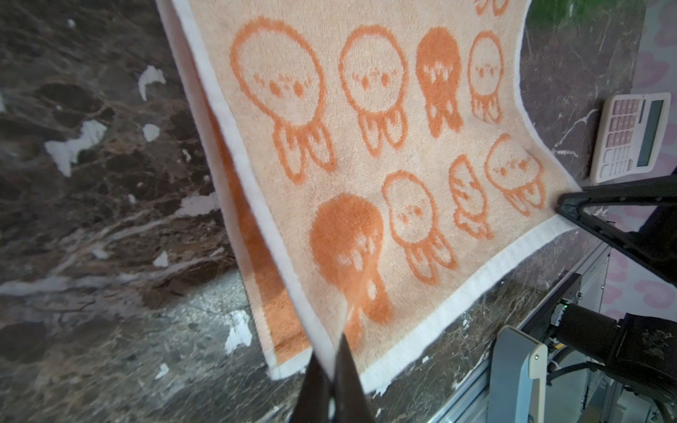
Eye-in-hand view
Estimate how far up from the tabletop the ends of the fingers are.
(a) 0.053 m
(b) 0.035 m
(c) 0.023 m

(a) 0.053 m

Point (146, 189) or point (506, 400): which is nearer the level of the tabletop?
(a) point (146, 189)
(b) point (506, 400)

(a) point (146, 189)

